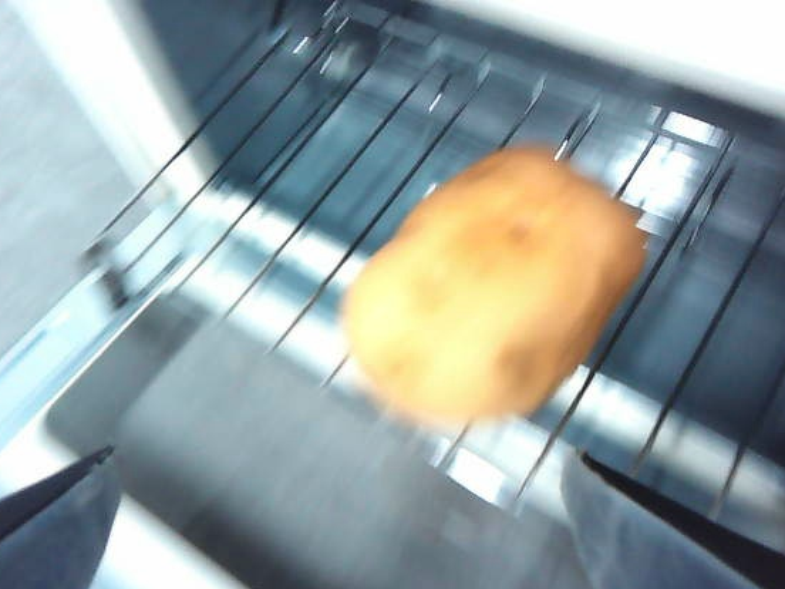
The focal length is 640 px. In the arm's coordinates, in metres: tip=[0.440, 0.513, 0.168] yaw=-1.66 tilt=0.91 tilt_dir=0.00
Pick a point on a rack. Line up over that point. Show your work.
Rack: pixel (302, 155)
Where the gripper would land: (389, 583)
Error right in the picture ≈ -0.034 m
Error up in the picture ≈ 0.184 m
Picture right, in the arm's axes = (cos(yaw), sin(yaw)) = (cos(-1.66), sin(-1.66)) = (-0.089, -0.996)
Picture up, in the arm's axes = (-sin(yaw), cos(yaw)) = (0.996, -0.089)
Move = error right · picture right + error up · picture up = -0.034 · (-0.089, -0.996) + 0.184 · (0.996, -0.089) = (0.186, 0.017) m
Target = tip + move = (0.440, 0.513) + (0.186, 0.017) = (0.626, 0.530) m
Distance to move = √(0.186² + 0.017²) = 0.187 m
Already lined up (within 0.02 m)? 0.187 ≥ 0.02, so no
